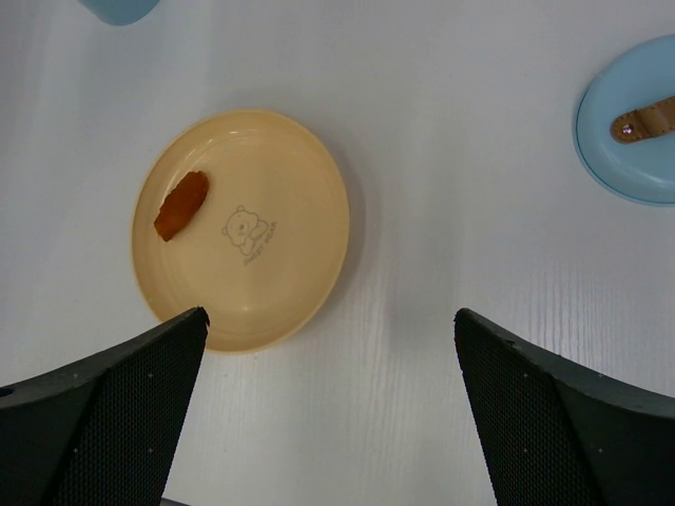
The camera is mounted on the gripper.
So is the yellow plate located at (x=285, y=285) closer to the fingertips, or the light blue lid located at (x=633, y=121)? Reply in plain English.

The yellow plate is nearest.

